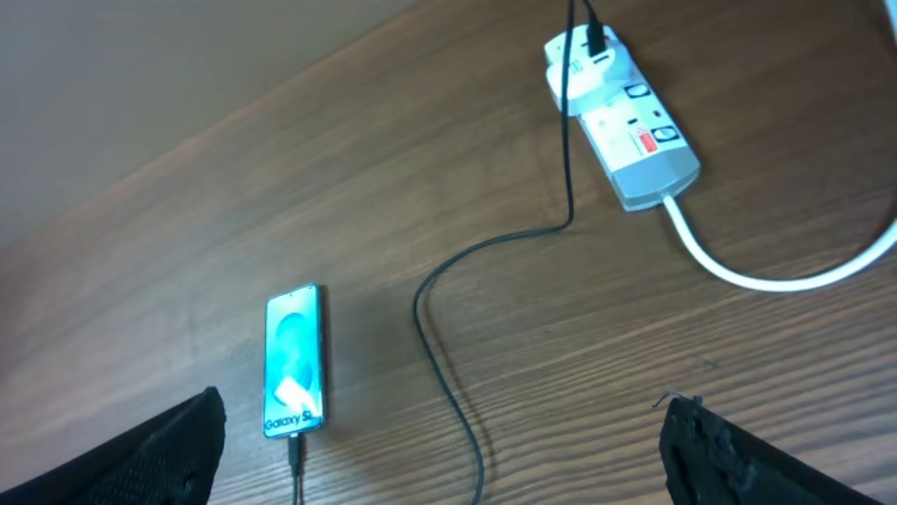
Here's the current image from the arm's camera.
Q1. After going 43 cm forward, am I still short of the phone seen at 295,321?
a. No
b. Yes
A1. a

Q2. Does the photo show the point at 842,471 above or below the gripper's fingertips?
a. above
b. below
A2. b

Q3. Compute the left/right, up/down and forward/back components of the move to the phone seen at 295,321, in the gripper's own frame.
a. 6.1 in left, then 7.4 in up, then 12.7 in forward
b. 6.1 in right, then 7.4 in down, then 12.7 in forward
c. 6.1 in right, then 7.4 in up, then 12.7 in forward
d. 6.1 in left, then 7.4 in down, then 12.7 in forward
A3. d

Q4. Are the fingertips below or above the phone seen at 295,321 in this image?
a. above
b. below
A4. b

